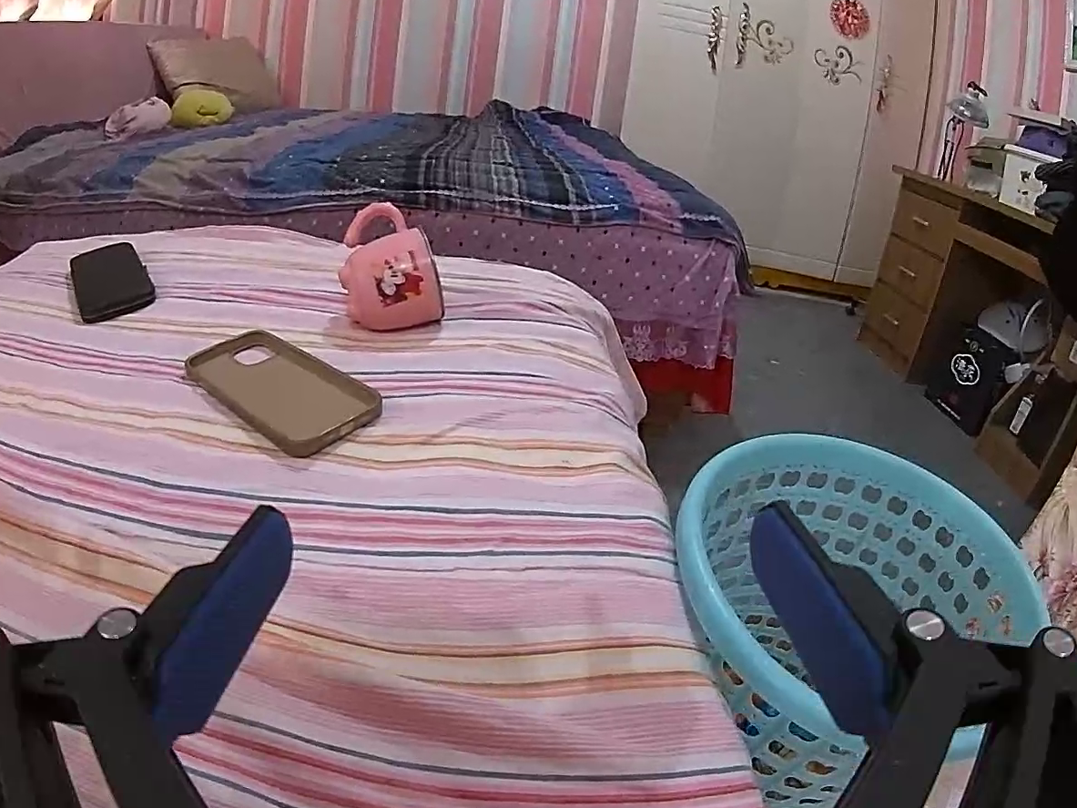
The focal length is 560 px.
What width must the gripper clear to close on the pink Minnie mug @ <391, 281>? ~75 millimetres
